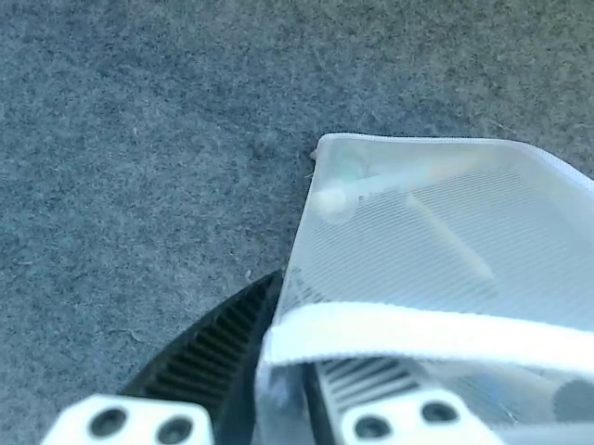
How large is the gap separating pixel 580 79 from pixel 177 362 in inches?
11.50

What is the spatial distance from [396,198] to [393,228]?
0.018 m

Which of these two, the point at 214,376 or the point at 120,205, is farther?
the point at 120,205

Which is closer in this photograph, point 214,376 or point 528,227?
point 214,376

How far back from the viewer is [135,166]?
255 millimetres

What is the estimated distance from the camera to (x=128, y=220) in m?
0.256

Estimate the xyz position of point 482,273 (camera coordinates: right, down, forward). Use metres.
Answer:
(0.100, 0.028, 0.233)

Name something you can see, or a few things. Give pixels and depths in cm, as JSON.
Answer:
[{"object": "pale stick", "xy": [408, 181], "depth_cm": 24.3}]

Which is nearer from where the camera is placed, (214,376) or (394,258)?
(214,376)

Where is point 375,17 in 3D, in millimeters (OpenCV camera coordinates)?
(46, -126, 259)

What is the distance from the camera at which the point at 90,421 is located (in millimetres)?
73

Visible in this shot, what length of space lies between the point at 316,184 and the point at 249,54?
90 mm

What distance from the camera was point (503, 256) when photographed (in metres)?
0.235

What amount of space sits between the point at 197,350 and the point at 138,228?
0.587 ft

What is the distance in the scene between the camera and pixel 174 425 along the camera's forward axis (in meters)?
0.074

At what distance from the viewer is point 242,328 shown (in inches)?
4.10

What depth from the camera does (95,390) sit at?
257 millimetres

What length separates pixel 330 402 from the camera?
80mm
